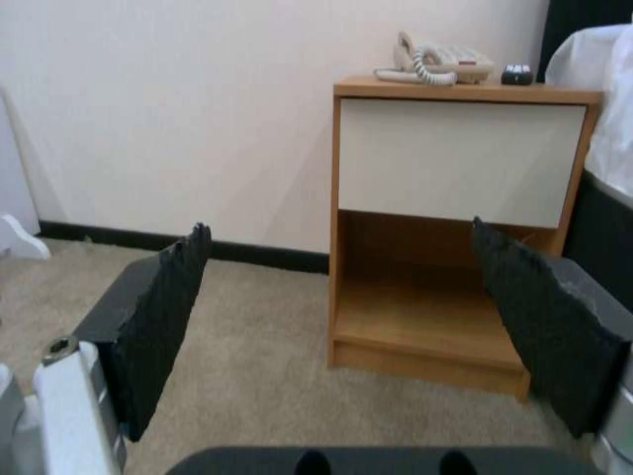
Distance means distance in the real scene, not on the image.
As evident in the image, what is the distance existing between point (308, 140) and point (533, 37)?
0.533 metres

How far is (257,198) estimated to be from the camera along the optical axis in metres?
0.953

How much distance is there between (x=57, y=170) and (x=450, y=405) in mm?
1273

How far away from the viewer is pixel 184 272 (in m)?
0.105

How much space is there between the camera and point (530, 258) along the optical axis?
0.093 metres

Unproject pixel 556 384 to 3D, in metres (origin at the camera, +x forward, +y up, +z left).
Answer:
(0.083, -0.029, -0.063)

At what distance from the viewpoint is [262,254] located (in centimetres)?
100.1

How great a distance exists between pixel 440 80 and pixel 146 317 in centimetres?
49.2

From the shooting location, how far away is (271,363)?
27.55 inches

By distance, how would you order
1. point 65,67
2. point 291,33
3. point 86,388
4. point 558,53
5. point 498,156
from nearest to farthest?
point 86,388 → point 498,156 → point 558,53 → point 291,33 → point 65,67

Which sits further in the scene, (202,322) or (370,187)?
(202,322)

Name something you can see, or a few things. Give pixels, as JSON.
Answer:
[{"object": "nightstand", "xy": [455, 218]}]

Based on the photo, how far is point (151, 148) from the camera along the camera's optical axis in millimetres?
970

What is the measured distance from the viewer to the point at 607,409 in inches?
2.87

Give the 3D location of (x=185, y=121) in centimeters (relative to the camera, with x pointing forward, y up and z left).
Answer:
(92.0, 24.9, 37.5)

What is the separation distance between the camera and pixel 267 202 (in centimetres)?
95.0

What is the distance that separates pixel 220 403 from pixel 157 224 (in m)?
0.617

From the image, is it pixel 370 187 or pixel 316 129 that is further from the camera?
pixel 316 129
